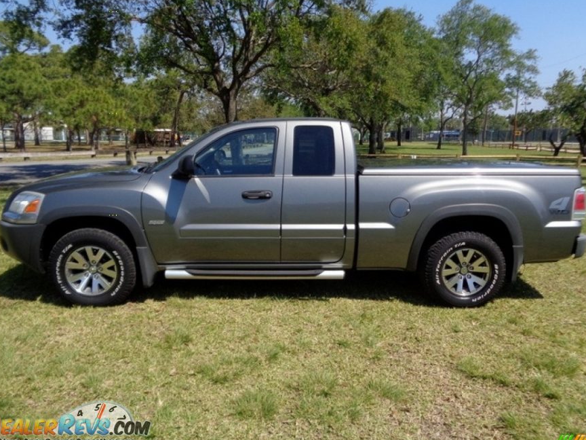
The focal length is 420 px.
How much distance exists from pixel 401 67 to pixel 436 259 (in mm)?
23484

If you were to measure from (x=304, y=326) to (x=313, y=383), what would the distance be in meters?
0.88

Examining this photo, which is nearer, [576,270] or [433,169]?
[433,169]

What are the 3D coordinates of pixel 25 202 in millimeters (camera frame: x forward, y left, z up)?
(4113, 2583, 166)

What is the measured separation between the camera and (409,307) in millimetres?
4195

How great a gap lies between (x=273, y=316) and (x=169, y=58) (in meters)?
13.8

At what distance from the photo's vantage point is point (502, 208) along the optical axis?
12.9 feet

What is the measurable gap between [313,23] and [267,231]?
12.1 m

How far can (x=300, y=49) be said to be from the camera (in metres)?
13.6

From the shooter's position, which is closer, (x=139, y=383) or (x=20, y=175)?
(x=139, y=383)

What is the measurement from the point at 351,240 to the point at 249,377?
1.64 meters

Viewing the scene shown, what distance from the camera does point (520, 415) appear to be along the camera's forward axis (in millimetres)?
2643

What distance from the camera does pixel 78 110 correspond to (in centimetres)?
3763

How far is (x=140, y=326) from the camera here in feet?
12.5

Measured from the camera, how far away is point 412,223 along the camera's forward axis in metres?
4.01

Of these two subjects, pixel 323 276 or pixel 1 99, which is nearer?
pixel 323 276

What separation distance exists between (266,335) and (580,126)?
107 ft

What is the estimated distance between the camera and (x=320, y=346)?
3.46 meters

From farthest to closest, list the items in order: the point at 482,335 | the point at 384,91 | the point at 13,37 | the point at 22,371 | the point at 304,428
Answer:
the point at 384,91 > the point at 13,37 > the point at 482,335 > the point at 22,371 > the point at 304,428

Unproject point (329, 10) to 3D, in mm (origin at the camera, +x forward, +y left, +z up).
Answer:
(14476, -1247, 7174)

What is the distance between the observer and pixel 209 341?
3.54 m

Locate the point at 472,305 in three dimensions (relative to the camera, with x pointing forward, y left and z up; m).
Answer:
(4.16, -1.78, -0.85)

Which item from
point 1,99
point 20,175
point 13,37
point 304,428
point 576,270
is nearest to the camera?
point 304,428
